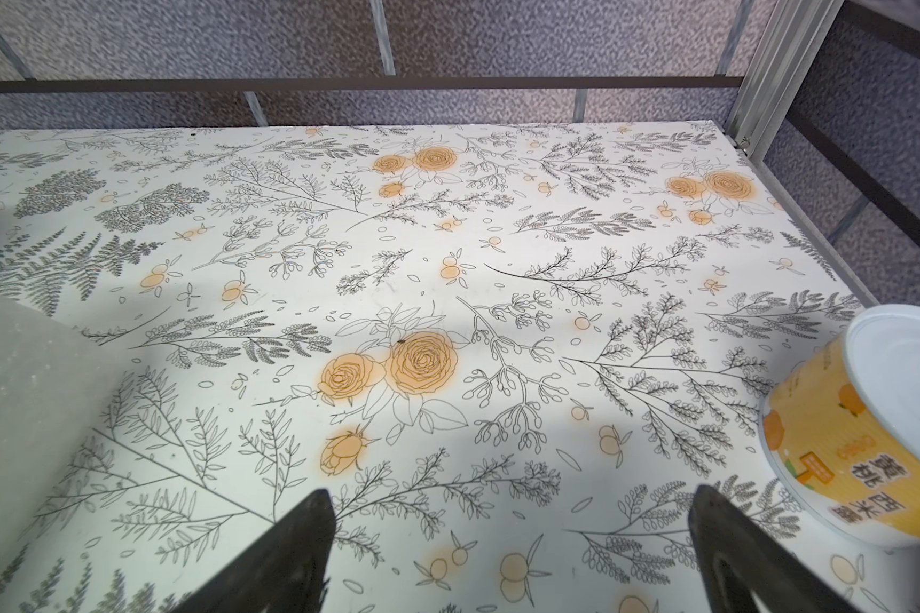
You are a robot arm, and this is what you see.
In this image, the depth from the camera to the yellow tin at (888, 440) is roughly 0.124 meters.
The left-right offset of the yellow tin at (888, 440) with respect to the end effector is 0.132 meters to the right.
